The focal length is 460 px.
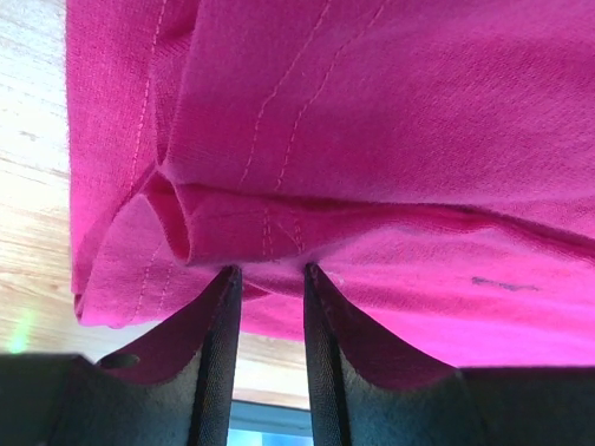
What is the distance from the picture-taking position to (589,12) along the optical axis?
0.066 metres

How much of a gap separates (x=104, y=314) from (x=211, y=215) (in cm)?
8.1

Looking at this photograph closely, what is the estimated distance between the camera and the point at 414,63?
7.5 centimetres

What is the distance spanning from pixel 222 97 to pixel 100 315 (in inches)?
4.50

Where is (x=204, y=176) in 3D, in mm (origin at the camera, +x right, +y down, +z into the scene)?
(-20, -10, 100)

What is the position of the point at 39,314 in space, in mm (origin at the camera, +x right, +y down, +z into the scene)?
(-115, 41, 200)

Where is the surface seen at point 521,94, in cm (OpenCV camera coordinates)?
(3.8, -2.2, 7.9)

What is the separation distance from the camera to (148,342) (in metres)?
0.083

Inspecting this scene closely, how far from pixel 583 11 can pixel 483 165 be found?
0.033 m

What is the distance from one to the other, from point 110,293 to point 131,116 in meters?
0.080

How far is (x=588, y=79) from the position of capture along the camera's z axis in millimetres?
75

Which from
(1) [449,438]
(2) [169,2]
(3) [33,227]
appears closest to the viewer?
(1) [449,438]

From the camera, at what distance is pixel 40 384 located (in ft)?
0.103

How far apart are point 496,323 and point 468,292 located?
0.106 ft

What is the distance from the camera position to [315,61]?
7.5 centimetres

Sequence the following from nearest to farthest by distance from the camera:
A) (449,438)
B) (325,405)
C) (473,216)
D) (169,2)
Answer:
(449,438)
(169,2)
(325,405)
(473,216)

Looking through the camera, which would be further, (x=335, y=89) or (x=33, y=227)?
(x=33, y=227)

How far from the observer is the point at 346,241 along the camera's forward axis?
0.116 metres

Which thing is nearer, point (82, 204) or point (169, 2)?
point (169, 2)

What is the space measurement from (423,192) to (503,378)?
0.233 feet

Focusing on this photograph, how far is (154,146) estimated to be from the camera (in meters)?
0.094

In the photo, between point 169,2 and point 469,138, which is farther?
point 469,138

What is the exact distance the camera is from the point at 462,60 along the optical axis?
2.95 inches
